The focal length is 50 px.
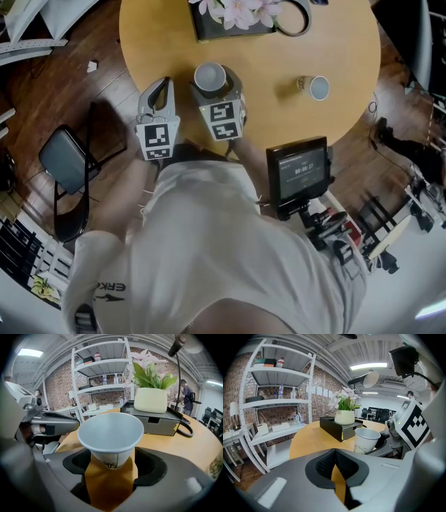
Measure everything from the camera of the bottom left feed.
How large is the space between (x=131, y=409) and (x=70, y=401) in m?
1.944

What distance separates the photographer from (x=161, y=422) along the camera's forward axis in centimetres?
11.5

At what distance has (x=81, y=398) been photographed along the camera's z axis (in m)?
1.341

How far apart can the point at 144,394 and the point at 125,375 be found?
139.3cm

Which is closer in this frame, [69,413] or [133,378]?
[133,378]

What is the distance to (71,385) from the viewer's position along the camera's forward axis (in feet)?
3.721

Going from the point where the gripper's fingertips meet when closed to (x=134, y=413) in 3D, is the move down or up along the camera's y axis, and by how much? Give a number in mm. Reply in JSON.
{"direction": "up", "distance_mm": 75}

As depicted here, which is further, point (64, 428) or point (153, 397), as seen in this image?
point (153, 397)

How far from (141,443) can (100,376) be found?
61.53 inches

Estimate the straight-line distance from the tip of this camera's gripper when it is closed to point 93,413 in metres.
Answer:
0.883

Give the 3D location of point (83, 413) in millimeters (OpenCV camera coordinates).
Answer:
(-558, -152, 931)

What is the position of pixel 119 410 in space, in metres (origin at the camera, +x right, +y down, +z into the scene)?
(0.052, -0.086, 0.402)

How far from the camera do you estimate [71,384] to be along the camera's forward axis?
1.116 m

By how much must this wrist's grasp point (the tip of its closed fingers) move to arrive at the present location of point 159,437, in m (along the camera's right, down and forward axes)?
(0.156, -0.001, 0.019)

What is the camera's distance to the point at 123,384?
2.162 feet

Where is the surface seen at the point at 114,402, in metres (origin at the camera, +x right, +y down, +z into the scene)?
(0.058, -0.525, 1.367)

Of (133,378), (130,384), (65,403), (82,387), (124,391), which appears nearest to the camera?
(133,378)

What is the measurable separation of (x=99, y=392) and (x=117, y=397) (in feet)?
1.604

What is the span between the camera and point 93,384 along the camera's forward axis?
1156mm

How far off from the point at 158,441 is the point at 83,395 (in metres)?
1.706

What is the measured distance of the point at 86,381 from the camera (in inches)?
42.52

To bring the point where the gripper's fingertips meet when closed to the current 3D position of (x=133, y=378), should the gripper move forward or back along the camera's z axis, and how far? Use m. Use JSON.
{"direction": "forward", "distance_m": 0.030}

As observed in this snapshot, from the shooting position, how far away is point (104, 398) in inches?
52.43

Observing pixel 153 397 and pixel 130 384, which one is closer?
pixel 153 397

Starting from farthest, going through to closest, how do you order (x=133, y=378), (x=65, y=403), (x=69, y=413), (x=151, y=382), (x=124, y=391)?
(x=65, y=403), (x=124, y=391), (x=69, y=413), (x=133, y=378), (x=151, y=382)

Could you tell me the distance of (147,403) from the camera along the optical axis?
0.444ft

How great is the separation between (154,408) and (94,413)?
34.91 inches
